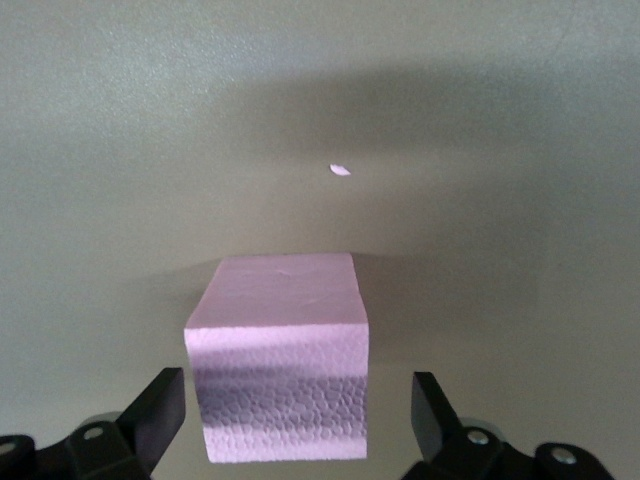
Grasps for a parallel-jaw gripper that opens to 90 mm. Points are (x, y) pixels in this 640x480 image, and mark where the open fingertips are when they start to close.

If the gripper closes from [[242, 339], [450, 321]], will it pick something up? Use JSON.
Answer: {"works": false, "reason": "finger_hits_object"}

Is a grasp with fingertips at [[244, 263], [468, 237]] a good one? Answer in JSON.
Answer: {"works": false, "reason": "finger_hits_object"}

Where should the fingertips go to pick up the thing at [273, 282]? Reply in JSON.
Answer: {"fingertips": [[184, 364], [393, 331]]}

